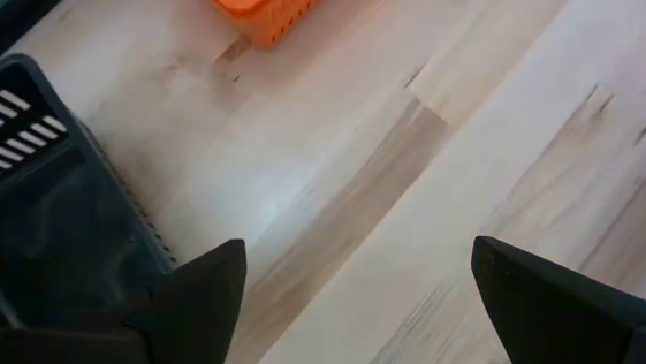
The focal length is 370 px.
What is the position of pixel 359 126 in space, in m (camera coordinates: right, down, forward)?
(0.021, -0.031, 0.212)

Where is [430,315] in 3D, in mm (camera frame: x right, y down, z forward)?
(57, 71, 195)

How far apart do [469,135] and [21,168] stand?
247mm

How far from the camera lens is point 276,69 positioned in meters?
0.217

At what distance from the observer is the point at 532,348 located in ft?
0.261

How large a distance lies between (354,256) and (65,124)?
14.7 centimetres

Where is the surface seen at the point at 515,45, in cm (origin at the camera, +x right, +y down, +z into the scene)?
(11.4, -8.1, 22.1)

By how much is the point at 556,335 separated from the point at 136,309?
0.262 feet

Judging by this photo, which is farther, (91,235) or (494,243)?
(91,235)

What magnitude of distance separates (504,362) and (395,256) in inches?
3.11

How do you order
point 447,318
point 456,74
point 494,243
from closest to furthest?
point 494,243 < point 447,318 < point 456,74

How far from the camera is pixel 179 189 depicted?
0.673 ft

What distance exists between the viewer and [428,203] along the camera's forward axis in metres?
0.205

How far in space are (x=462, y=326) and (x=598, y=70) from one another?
17.0 centimetres

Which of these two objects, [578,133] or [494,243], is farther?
[578,133]

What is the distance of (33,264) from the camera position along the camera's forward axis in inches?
7.70

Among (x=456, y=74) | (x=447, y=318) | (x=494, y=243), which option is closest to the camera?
(x=494, y=243)

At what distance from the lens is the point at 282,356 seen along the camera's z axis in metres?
0.191

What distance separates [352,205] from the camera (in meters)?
0.205

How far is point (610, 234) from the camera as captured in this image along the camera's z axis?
20.3cm

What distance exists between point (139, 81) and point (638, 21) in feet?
0.980

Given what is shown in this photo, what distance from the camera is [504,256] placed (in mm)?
89

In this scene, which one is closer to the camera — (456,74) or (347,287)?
(347,287)
